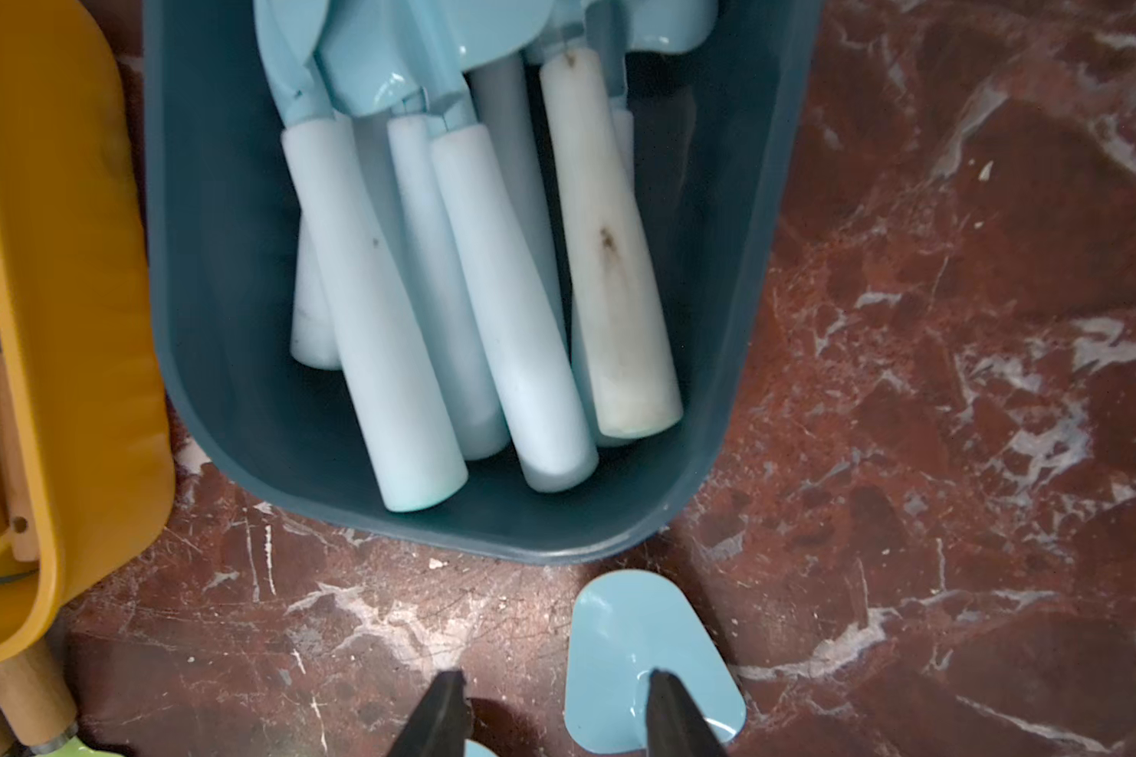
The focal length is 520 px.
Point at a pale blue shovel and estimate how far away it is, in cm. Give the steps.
Position in the image: (638, 630)
Opposite edges: (568, 666), (717, 652)
Span in pixels = sqrt((717 - 568)^2 + (666 - 652)^2) = 150 px
Actual span: about 6.0 cm
Distance = focal length * actual span / span in pixels = 520 * 6.0 / 150 = 20.8 cm
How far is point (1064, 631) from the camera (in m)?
0.196
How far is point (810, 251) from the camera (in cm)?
18.5
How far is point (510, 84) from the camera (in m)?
0.152
